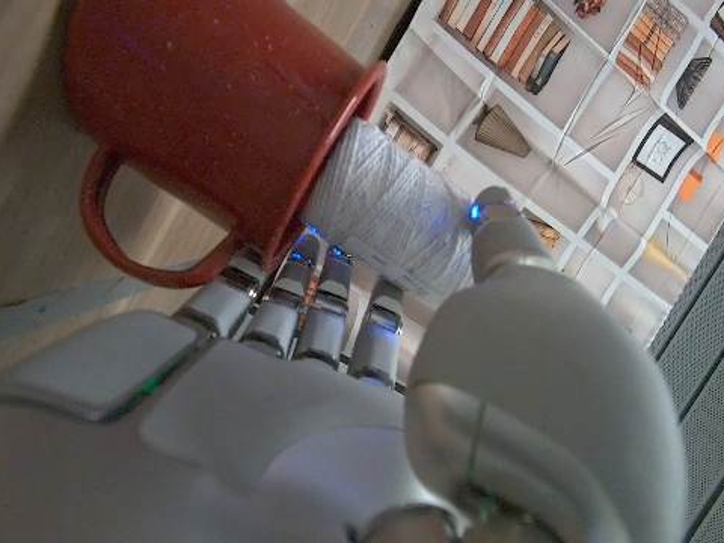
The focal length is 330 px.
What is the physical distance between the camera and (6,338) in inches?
5.84

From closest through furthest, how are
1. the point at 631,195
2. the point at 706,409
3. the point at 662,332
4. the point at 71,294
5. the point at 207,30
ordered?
the point at 207,30 < the point at 71,294 < the point at 631,195 < the point at 706,409 < the point at 662,332

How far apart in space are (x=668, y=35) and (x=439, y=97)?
1.707 ft

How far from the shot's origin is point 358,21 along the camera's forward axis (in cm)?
39.0

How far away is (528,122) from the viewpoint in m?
0.70

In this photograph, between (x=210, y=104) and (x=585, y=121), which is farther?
(x=585, y=121)

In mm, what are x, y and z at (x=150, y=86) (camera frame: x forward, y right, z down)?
(105, -63, -51)

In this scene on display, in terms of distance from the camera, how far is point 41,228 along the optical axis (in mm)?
134

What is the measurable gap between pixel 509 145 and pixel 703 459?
4.166ft

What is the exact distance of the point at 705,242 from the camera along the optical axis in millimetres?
762

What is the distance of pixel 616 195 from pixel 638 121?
152 mm

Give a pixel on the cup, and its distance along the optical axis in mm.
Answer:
(195, 97), 105 mm

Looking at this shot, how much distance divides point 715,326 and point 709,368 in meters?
0.16

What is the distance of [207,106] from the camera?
0.347 feet

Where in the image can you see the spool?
(380,213)

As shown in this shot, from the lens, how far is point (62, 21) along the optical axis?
3.96 inches

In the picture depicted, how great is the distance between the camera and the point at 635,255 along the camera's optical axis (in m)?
0.75

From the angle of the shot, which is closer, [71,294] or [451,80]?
[71,294]

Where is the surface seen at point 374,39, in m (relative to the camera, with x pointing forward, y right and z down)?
(0.533, 0.022, -0.335)
